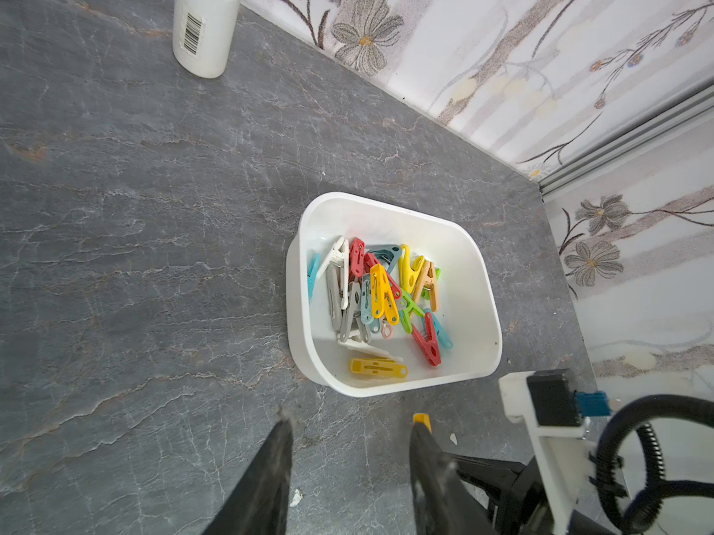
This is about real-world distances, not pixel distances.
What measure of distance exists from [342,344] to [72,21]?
35.4cm

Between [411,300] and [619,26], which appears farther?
[619,26]

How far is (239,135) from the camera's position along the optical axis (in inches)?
12.02

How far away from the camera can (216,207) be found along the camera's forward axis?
26.8 cm

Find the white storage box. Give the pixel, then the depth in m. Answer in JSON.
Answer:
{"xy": [378, 208], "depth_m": 0.297}

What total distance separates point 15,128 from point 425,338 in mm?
395

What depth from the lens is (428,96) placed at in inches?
21.33

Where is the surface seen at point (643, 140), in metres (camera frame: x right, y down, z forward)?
(0.585, -0.244, 0.627)

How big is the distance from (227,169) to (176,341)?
0.513 ft

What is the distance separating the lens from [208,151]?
28.0 centimetres

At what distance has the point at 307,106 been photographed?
14.74 inches

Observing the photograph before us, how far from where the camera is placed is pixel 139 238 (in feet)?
0.741

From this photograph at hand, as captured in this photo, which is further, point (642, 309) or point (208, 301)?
point (642, 309)

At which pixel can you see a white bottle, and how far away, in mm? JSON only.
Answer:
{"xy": [203, 36], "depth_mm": 264}

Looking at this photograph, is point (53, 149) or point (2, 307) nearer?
point (2, 307)

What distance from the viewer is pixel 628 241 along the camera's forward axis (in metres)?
0.649

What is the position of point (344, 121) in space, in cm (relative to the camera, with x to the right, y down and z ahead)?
(-1.8, -18.7, 40.6)

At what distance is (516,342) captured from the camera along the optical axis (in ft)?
1.566

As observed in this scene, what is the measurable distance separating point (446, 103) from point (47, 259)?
0.592 meters
